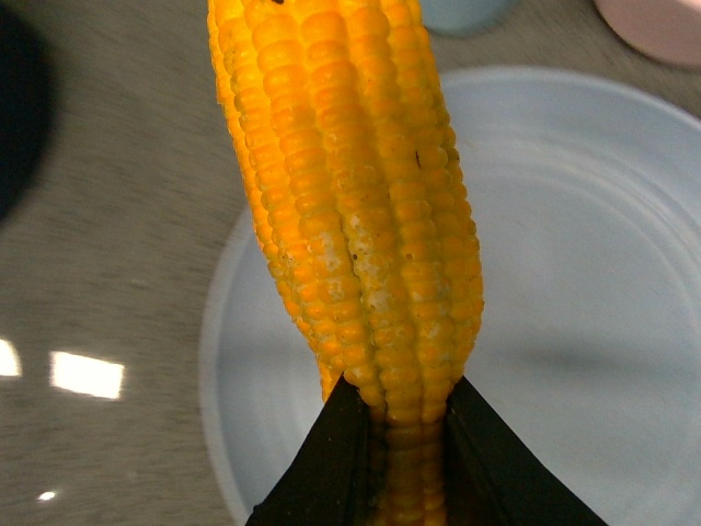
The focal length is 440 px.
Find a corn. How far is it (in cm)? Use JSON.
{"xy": [330, 95], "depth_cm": 7.7}
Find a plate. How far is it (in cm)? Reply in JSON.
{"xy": [583, 164], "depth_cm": 17.7}
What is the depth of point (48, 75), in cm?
22.4
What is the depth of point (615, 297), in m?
0.172
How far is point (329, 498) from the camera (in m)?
0.061
